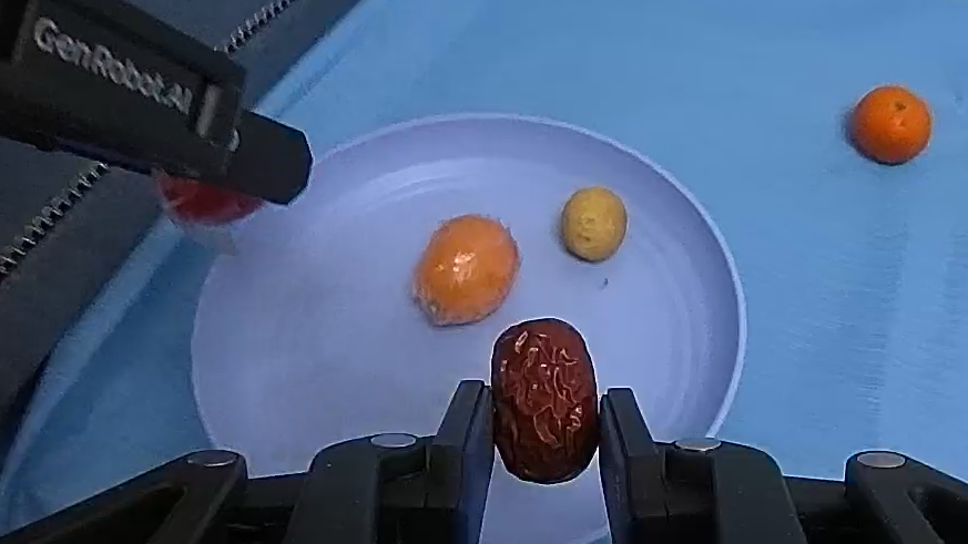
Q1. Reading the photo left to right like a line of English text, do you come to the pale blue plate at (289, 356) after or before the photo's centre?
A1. before

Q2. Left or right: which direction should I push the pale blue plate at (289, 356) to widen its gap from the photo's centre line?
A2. left

